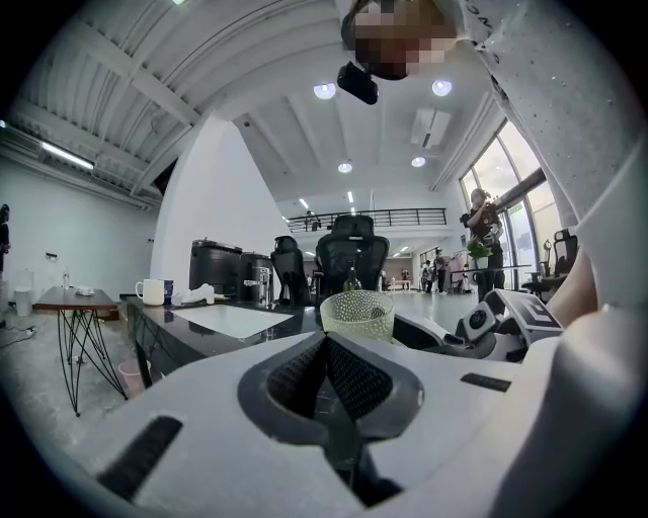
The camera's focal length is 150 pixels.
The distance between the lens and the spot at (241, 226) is 2.26 m.
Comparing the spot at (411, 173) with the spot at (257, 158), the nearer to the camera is the spot at (257, 158).
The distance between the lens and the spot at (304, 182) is 6.11 m.
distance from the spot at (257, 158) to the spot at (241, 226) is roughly 4.16 m
